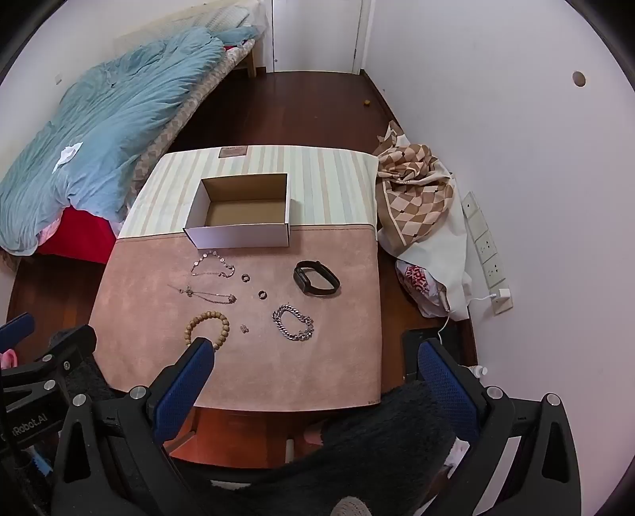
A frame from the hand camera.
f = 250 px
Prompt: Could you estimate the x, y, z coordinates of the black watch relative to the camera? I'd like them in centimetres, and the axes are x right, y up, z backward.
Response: [-2.3, -1.4, -38.3]

